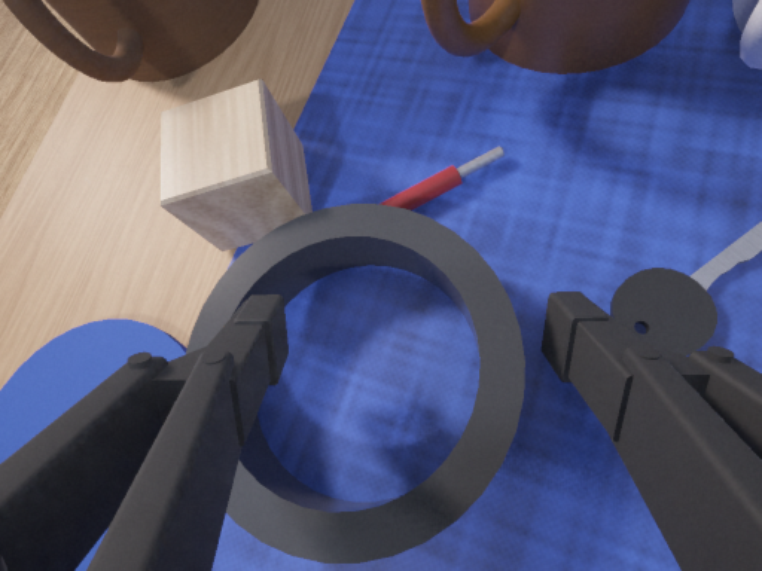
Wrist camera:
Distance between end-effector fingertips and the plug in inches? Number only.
2.1
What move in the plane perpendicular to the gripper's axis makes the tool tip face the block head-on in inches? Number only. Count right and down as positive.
(-2.2, -1.6)
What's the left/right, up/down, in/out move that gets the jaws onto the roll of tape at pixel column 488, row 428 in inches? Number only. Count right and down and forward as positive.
(+0.6, +0.6, -1.1)
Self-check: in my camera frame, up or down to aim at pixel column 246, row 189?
up
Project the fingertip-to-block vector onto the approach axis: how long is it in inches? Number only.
1.0
